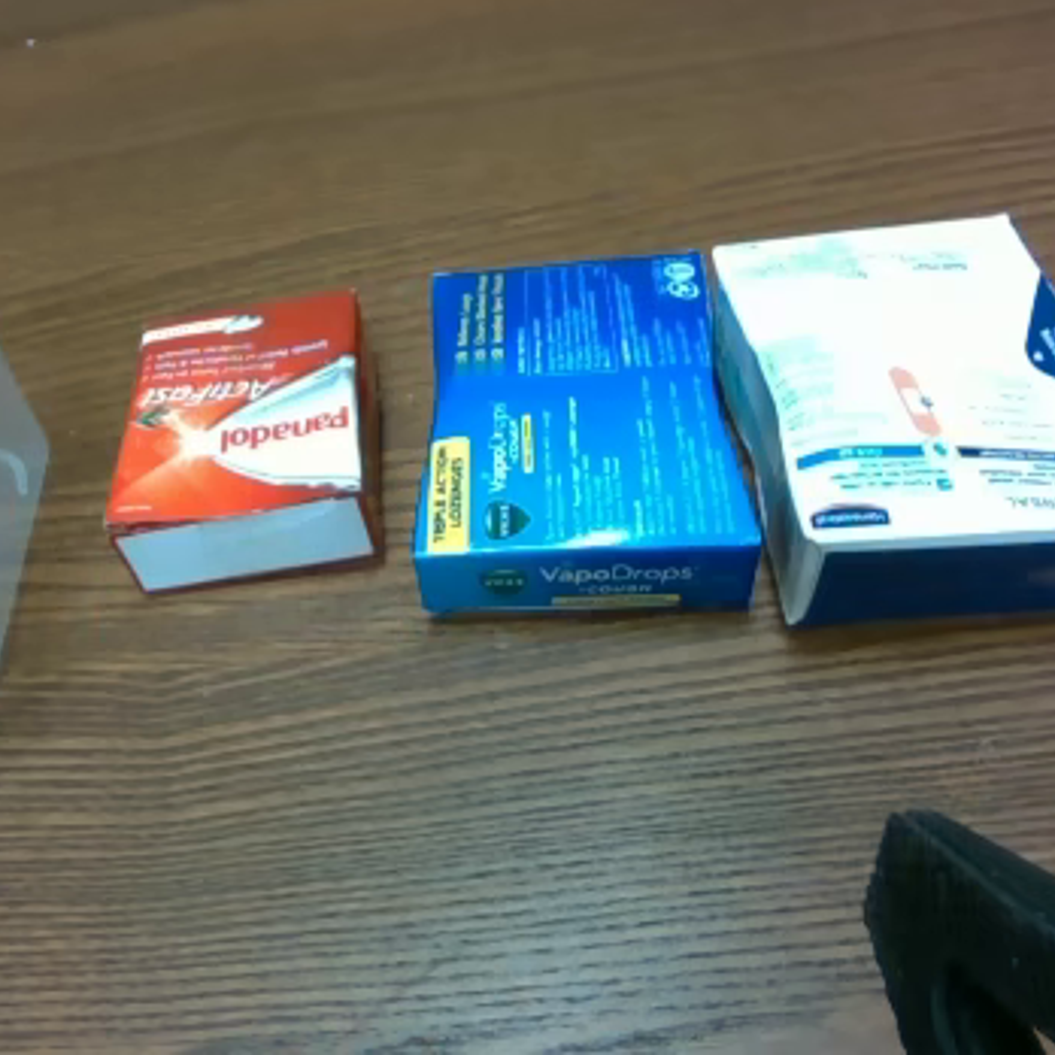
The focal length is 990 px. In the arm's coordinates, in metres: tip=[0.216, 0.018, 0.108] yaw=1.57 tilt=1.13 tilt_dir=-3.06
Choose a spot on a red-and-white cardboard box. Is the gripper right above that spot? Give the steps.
Red-and-white cardboard box: pixel (247, 474)
Spot straight below the gripper: below the image
Gap right in the image ≈ -0.055 m
Gap up in the image ≈ 0.143 m
Image right, in the arm's axes = (cos(yaw), sin(yaw)) = (cos(1.57), sin(1.57)) = (0.001, 1.000)
Image up, in the arm's axes = (-sin(yaw), cos(yaw)) = (-1.000, 0.001)
Move = gap right · image right + gap up · image up = -0.055 · (0.001, 1.000) + 0.143 · (-1.000, 0.001) = (-0.143, -0.055) m
Goal = tip + move = (0.216, 0.018) + (-0.143, -0.055) = (0.073, -0.037) m
Length of the move = √((-0.143)² + (-0.055)²) = 0.153 m
Lined up (within 0.02 m)? 0.153 ≥ 0.02, so no
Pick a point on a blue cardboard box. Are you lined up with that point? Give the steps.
Blue cardboard box: pixel (583, 498)
Spot straight below the gripper: below the image
Gap right in the image ≈ 0.032 m
Gap up in the image ≈ 0.122 m
Image right, in the arm's axes = (cos(yaw), sin(yaw)) = (cos(1.57), sin(1.57)) = (0.001, 1.000)
Image up, in the arm's axes = (-sin(yaw), cos(yaw)) = (-1.000, 0.001)
Move = gap right · image right + gap up · image up = 0.032 · (0.001, 1.000) + 0.122 · (-1.000, 0.001) = (-0.122, 0.032) m
Goal = tip + move = (0.216, 0.018) + (-0.122, 0.032) = (0.094, 0.050) m
Length of the move = √((-0.122)² + 0.032²) = 0.126 m
Lined up (within 0.02 m)? 0.126 ≥ 0.02, so no
